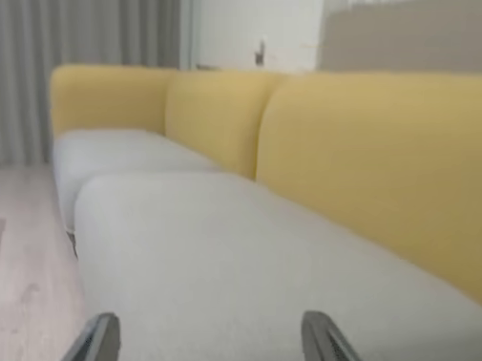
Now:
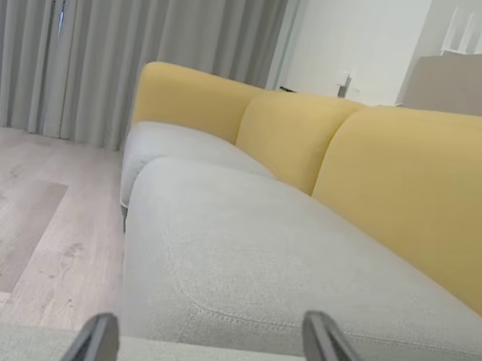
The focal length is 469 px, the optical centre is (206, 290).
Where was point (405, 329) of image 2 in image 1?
[390, 331]
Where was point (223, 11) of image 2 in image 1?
out of view
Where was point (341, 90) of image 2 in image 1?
[257, 58]
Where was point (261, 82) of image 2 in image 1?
[174, 61]
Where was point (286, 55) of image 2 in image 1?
[193, 28]
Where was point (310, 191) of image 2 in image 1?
[253, 176]
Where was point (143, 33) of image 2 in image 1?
[41, 33]
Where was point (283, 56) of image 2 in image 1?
[191, 31]
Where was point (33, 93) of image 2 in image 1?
out of view
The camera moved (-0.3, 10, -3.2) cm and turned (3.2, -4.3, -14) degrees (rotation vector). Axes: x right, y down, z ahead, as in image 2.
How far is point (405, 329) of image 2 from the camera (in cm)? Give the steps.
Match in image 1: (390, 331)
Lens distortion: small
Without the rotation = (390, 331) rotated by (-3.2, 4.3, 14) degrees = (414, 409)
Parallax in y = 409 - 329 = 80 px
Pixels from centre = 409 - 290 = 119 px
Depth = (focal length × move down - pixels from centre × move ahead) / parallax = (469 × 10 - 119 × (-3.2)) / 80 = (4690 - (-380.8)) / 80 = 5070.8 / 80 = 63.4 cm
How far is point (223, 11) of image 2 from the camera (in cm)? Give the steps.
Match in image 1: out of view, so can't triangulate
Depth by eye ≈ 321.9 cm
